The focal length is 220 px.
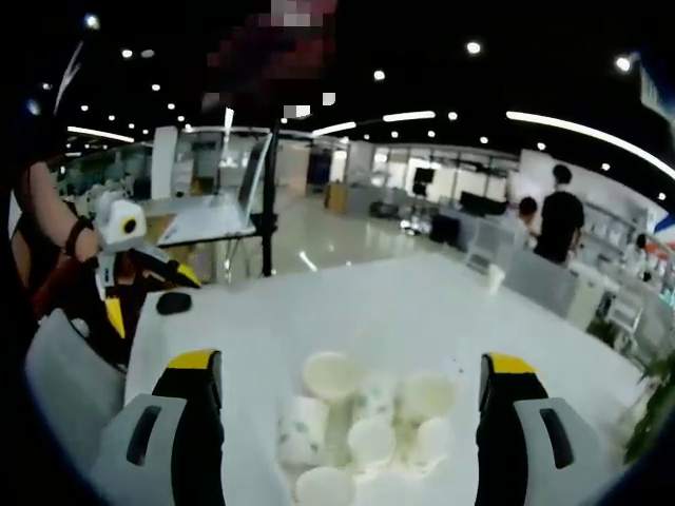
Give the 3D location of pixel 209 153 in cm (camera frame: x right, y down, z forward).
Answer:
(-342.8, -252.9, 426.7)

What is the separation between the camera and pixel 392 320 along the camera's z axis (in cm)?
51.3

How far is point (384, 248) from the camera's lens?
141.26 inches

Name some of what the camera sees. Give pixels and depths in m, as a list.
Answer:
- lone cup [493, 278]: 0.702 m

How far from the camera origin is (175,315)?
0.383 meters

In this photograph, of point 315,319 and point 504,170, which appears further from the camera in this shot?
point 504,170

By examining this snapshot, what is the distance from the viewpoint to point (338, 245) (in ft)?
11.552

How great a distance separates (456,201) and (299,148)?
157.64 inches

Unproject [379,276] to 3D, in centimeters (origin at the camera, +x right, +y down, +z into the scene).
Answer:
(9.9, 6.7, 73.6)

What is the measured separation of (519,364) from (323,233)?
3971mm

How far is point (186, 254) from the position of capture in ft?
5.135

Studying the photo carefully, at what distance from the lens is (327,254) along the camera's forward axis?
10.193ft

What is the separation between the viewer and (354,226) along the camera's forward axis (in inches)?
180.74

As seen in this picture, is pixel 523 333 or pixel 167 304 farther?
pixel 523 333

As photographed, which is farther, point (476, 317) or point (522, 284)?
point (522, 284)

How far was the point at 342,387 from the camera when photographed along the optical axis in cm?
23.8

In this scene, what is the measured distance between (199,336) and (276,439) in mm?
259

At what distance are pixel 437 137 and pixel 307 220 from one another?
371.8cm
